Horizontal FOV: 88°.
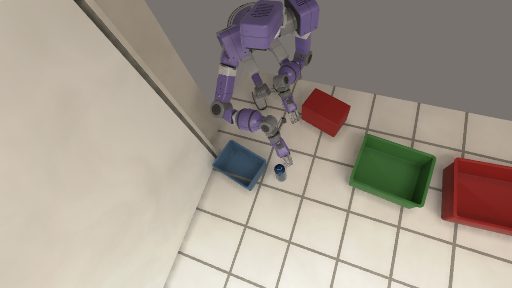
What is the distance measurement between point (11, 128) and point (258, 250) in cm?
140.2

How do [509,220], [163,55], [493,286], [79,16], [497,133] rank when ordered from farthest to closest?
[497,133] → [509,220] → [493,286] → [163,55] → [79,16]

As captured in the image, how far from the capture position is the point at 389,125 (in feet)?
6.143

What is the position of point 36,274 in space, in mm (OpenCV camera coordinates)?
(-687, 408, 831)

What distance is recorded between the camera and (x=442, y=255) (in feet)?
5.023

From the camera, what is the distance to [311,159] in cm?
186.6

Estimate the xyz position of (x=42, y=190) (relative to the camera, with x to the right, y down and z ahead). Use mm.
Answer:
(-627, 136, 780)

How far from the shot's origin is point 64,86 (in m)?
0.762

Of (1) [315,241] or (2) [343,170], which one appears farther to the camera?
(2) [343,170]

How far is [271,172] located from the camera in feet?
6.150

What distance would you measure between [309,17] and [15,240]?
135.8cm

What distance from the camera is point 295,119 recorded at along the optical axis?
1514 millimetres

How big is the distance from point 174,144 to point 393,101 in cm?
156.2

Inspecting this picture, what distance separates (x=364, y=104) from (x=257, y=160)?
35.17 inches

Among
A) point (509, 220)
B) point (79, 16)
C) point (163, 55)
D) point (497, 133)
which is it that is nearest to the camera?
point (79, 16)

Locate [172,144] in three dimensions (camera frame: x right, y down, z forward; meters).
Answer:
(-0.428, 0.003, 1.360)

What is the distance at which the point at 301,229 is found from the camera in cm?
170.1

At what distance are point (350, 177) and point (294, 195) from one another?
385 millimetres

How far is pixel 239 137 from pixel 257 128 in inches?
29.17

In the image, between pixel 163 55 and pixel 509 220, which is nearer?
pixel 163 55

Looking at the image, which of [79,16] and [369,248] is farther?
[369,248]

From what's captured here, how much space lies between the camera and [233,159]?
76.85 inches

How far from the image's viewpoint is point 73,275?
971mm
